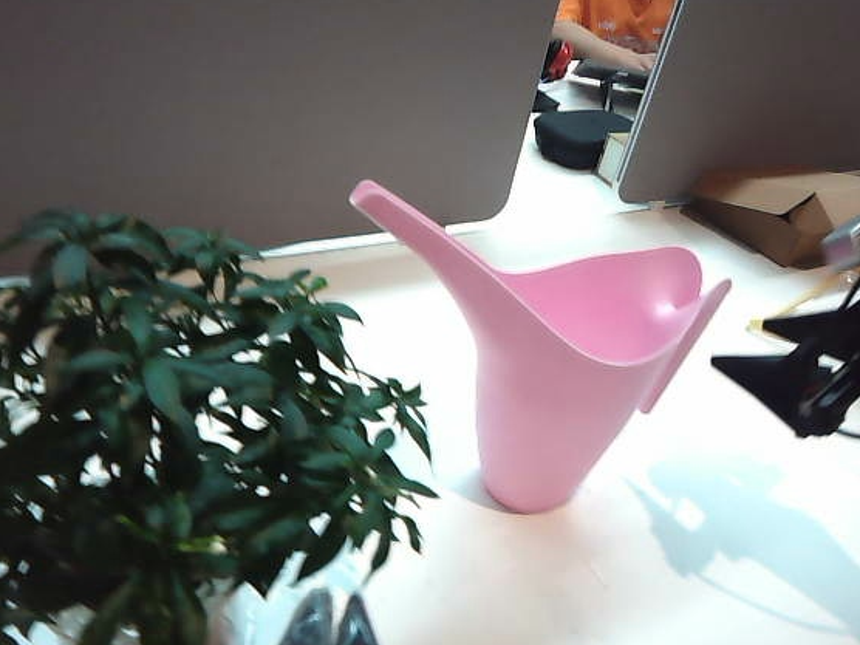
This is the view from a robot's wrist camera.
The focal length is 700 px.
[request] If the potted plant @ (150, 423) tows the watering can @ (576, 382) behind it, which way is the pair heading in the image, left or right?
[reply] Left.
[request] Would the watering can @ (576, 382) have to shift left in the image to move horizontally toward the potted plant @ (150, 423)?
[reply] Yes.
